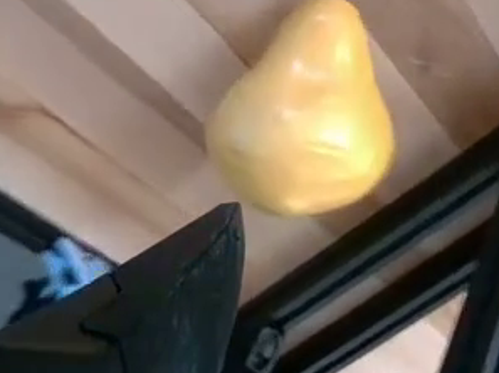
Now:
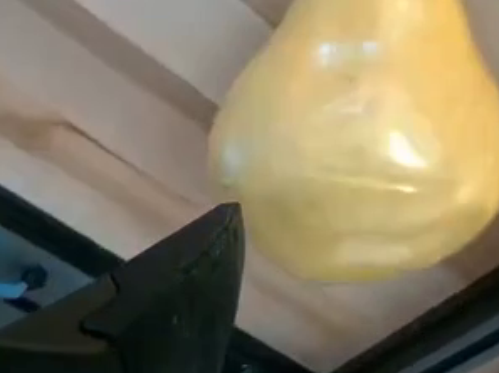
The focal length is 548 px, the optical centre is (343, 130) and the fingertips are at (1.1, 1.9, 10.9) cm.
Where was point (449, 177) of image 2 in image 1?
[359, 157]
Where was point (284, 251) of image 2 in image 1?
[265, 192]
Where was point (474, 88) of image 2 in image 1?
[374, 106]
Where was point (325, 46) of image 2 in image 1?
[294, 73]
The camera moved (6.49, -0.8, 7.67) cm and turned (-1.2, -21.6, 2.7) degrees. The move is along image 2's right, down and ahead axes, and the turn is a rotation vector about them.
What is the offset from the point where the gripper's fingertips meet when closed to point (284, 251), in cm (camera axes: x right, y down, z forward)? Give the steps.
Match in image 1: (265, 192)
Lens distortion: small
Without the rotation = (265, 192) rotated by (1.2, 21.6, -2.7) degrees = (477, 180)
Shift in x = 477 − 284 = 193 px
Pixels from centre = 477 − 343 = 134 px
Depth = (focal length × move right − pixels from centre × move ahead) / shift = (548 × 6.49 − 134 × 7.67) / 193 = (3556.52 − 1027.78) / 193 = 2528.74 / 193 = 13.1 cm
Right of the camera = (x − centre x) × depth / focal length = (284 − 343) × 13.1 / 548 = -1.4 cm
Down from the camera = (y − centre y) × depth / focal length = (251 − 130) × 13.1 / 548 = 2.9 cm
Offset = (right, down, depth) − fingertips = (-1.4, 2.9, 13.1) − (1.1, 1.9, 10.9) = (-2.5, 1.0, 2.2) cm
Is that point where the fingertips would close? no
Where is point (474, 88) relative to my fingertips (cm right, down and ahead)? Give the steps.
Match in image 1: (374, 106)
Lens distortion: small
Without the rotation = (374, 106) rotated by (1.2, 21.6, -2.7) degrees = (595, 85)
Shift in x = 595 − 474 = 121 px
Pixels from centre = 595 − 343 = 252 px
Depth = (focal length × move right − pixels from centre × move ahead) / shift = (548 × 6.49 − 252 × 7.67) / 121 = (3556.52 − 1932.84) / 121 = 1623.68 / 121 = 13.4 cm
Right of the camera = (x − centre x) × depth / focal length = (474 − 343) × 13.4 / 548 = 3.2 cm
Down from the camera = (y − centre y) × depth / focal length = (88 − 130) × 13.4 / 548 = -1.0 cm
Offset = (right, down, depth) − fingertips = (3.2, -1.0, 13.4) − (1.1, 1.9, 10.9) = (2.1, -2.9, 2.5) cm
Is that point where the fingertips would close? no
